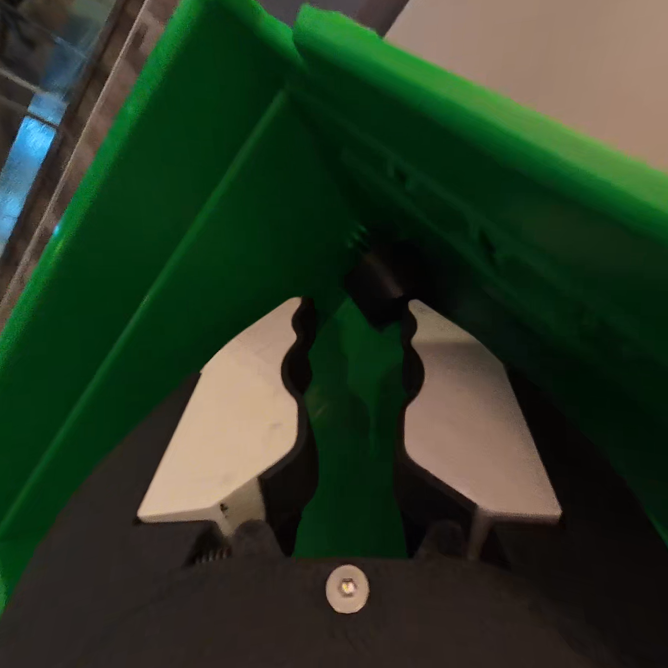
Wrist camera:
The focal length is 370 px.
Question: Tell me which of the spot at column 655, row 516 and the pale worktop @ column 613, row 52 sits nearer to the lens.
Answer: the spot at column 655, row 516

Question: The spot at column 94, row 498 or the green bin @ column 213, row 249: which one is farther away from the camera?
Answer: the green bin @ column 213, row 249

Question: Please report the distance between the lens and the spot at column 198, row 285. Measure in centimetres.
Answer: 12.0 centimetres

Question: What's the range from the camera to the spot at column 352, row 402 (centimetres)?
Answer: 16.1 centimetres

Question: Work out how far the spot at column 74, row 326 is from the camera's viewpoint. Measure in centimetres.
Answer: 10.8 centimetres

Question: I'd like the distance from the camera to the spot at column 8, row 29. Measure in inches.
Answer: 117.7 inches

